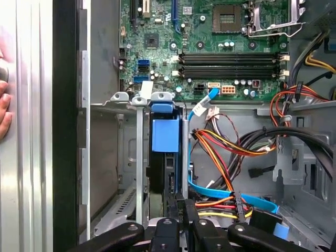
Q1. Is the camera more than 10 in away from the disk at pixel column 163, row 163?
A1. No.

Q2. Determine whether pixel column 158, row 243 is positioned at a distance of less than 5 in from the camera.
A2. Yes.

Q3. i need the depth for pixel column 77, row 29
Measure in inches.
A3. 6.2 in.

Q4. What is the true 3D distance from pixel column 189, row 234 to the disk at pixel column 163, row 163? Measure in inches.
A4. 2.8 in.

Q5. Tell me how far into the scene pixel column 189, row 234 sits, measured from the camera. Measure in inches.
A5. 4.4 in.

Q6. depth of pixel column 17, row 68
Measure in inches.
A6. 13.3 in.

